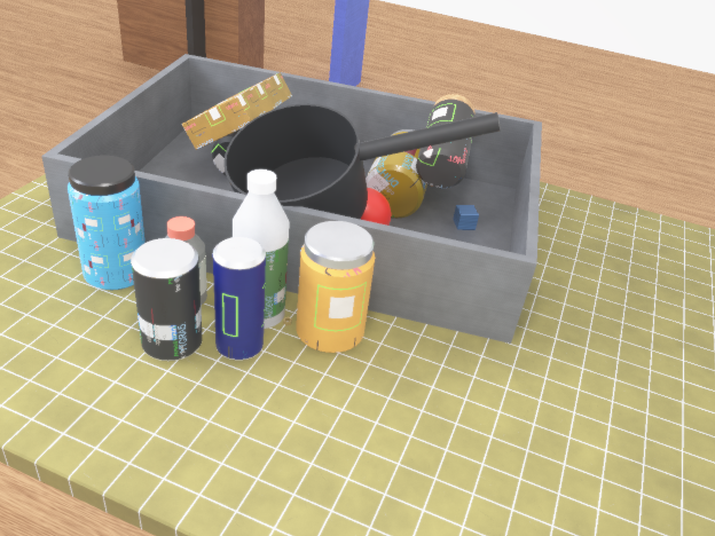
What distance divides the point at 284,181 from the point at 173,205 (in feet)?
0.564

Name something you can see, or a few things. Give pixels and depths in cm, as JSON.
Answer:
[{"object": "can", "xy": [238, 297], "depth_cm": 68.0}, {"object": "box", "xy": [236, 111], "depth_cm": 87.1}, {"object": "cube", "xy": [465, 217], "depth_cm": 98.0}]

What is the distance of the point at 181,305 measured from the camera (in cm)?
68.3

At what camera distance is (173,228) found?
0.744m

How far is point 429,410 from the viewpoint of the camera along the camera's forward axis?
0.709m

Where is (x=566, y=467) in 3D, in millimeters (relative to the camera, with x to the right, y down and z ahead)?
(208, 199, 667)

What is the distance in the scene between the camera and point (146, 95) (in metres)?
1.005

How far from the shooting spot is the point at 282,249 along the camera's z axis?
731 mm

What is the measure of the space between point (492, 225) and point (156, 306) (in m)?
0.540

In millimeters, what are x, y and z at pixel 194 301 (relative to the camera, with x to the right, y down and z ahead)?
(-170, 35, 697)

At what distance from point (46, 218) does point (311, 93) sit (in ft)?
1.486

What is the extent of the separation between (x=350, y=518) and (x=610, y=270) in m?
0.556

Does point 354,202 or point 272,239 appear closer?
point 272,239

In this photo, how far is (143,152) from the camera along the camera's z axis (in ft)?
3.403

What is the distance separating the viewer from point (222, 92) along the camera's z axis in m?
1.140

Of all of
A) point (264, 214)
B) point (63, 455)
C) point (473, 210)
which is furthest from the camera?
point (473, 210)

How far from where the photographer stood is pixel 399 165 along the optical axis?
37.35 inches

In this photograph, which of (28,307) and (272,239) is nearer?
(272,239)
